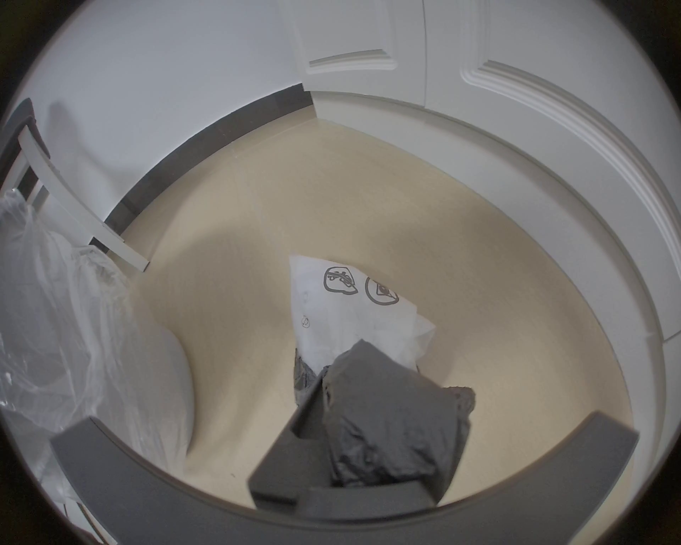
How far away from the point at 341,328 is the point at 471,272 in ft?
0.47

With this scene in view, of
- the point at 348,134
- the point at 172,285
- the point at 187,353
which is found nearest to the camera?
the point at 187,353

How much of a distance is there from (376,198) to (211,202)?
327 mm

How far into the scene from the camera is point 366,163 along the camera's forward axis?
27.2cm

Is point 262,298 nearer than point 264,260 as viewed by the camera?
Yes

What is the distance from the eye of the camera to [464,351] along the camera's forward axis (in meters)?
0.13

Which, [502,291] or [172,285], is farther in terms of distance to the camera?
[172,285]

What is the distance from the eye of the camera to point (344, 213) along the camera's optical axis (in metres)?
0.22

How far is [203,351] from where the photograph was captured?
16.7 centimetres

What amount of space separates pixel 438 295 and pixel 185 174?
814 mm

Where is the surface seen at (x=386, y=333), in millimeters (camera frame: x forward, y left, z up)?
(121, -32, -41)

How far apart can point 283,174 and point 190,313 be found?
27.0 centimetres

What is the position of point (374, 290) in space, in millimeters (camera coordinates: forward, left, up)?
(133, -24, -13)

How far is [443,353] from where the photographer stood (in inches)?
5.16

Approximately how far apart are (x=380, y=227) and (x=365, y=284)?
0.315 ft

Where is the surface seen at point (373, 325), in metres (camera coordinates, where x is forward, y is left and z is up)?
(0.118, -0.022, -0.034)

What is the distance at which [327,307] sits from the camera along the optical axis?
0.392 feet

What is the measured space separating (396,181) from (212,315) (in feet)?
0.97

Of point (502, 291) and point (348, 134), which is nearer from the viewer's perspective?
point (502, 291)

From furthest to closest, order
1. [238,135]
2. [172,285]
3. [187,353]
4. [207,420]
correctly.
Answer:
[238,135], [172,285], [187,353], [207,420]

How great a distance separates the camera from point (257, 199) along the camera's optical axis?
0.28m

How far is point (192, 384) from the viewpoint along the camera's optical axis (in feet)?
0.49

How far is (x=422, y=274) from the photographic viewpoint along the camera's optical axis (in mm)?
168
